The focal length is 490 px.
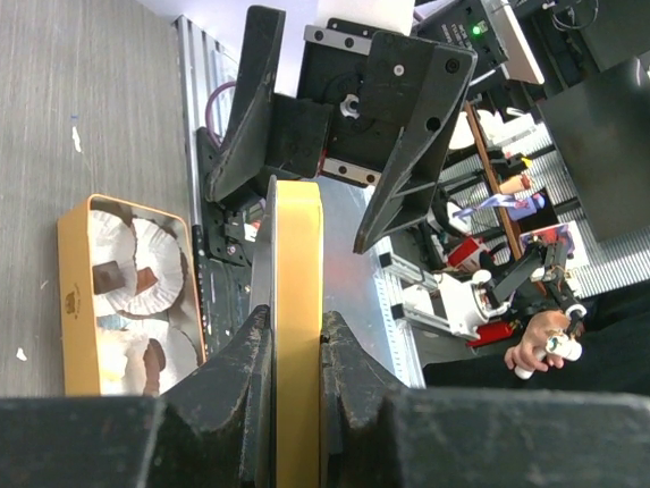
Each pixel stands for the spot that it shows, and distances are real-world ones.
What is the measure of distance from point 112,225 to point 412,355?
69.4 centimetres

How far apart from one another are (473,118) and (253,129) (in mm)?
2942

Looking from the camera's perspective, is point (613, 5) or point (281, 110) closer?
point (281, 110)

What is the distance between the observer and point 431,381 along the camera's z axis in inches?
42.23

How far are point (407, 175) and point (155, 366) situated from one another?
0.977 ft

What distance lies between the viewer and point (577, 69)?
3.983 metres

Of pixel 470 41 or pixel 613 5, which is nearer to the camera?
pixel 470 41

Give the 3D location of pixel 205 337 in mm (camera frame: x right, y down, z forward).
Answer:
(-136, 107, 548)

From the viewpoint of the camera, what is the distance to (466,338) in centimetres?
123.4

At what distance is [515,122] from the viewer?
311.8cm

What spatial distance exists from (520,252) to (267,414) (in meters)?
2.748

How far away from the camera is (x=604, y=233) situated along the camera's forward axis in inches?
135.13

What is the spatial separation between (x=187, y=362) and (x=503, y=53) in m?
0.380

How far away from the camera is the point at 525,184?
2.805 m

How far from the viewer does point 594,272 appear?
354.7 cm

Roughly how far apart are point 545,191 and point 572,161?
109.2cm

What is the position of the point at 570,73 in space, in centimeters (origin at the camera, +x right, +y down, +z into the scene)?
(193.7, -135.0, 400.1)

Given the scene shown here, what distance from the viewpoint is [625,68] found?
3651 mm

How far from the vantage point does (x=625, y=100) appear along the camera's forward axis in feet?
11.771

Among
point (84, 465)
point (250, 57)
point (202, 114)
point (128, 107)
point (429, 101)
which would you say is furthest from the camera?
point (202, 114)

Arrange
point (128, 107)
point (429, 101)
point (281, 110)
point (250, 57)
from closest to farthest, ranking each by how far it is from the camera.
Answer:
1. point (429, 101)
2. point (250, 57)
3. point (281, 110)
4. point (128, 107)

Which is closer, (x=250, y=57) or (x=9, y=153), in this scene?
(x=250, y=57)

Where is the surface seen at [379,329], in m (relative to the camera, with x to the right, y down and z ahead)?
(0.100, 0.159, 0.912)
